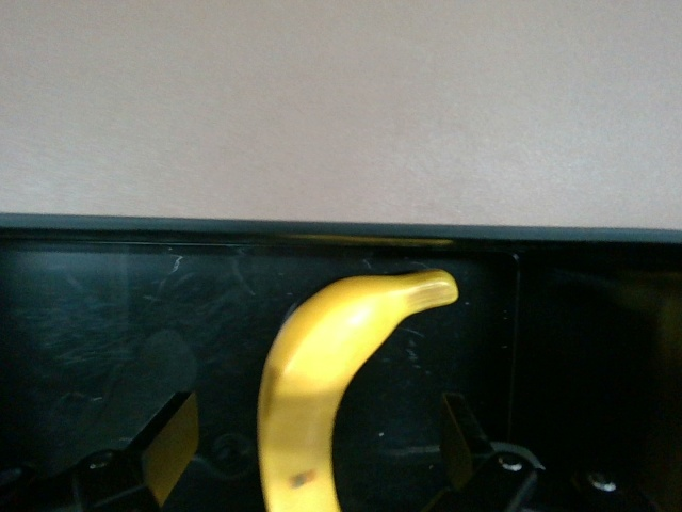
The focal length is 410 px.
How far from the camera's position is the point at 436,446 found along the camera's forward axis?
219 millimetres

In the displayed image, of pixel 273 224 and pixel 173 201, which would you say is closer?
pixel 273 224

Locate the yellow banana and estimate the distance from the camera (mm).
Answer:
[320,384], 175 mm

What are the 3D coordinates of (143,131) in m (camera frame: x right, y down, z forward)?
(-0.096, -0.062, 0.196)

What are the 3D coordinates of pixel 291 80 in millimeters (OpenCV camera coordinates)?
(-26, -87, 199)

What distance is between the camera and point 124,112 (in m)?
0.195

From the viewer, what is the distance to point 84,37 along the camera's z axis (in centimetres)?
19.1

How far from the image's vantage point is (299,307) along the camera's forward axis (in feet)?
0.617

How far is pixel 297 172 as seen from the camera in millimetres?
203

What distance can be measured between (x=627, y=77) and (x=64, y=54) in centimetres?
27.7

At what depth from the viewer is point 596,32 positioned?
209mm

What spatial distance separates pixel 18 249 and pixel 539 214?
259 millimetres

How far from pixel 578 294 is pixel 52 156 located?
0.247 meters

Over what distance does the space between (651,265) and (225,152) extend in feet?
0.598

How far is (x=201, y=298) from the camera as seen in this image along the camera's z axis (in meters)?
0.204

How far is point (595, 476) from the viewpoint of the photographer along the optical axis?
0.097 m

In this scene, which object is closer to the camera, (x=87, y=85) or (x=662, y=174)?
(x=87, y=85)
